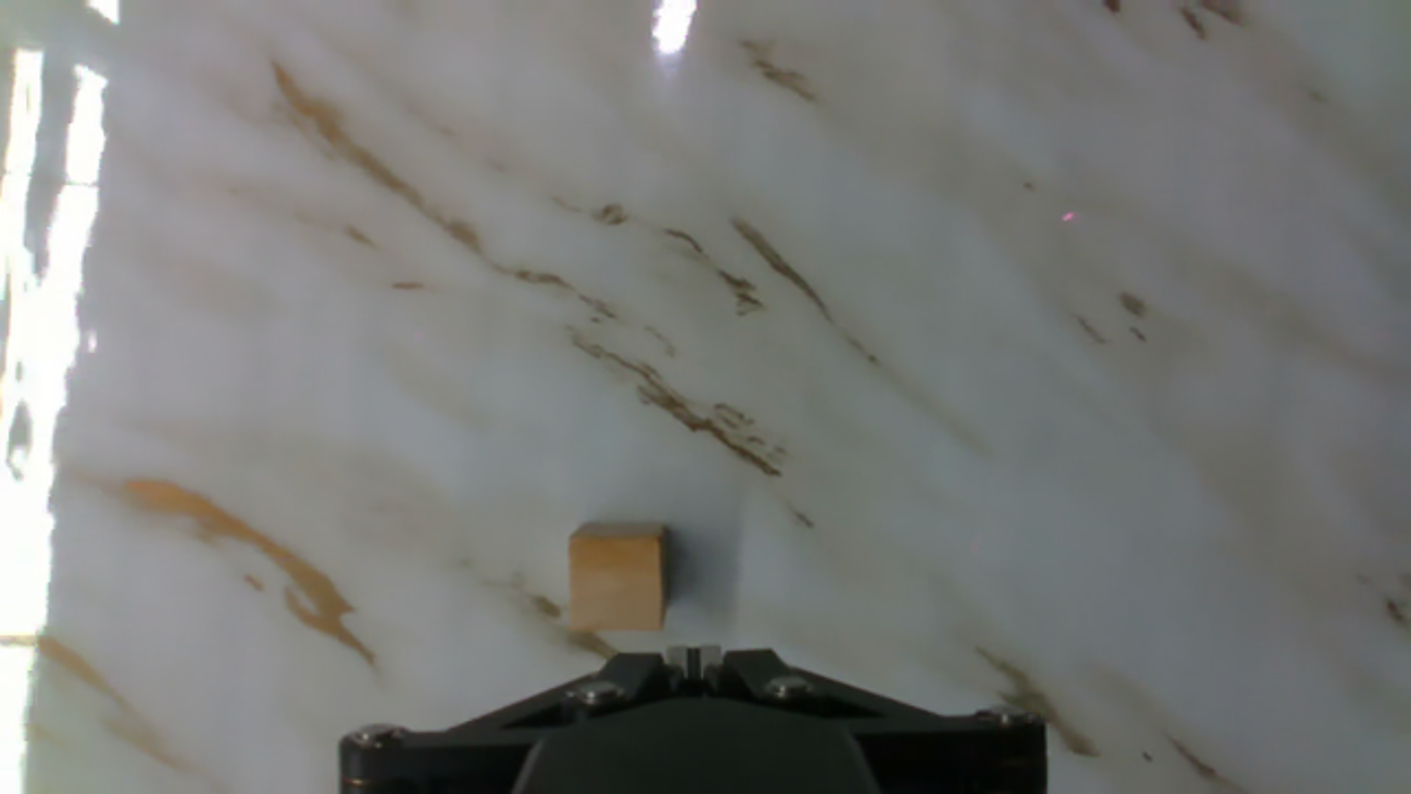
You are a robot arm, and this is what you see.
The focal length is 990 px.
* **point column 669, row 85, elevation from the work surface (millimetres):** 0
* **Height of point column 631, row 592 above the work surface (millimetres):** 28
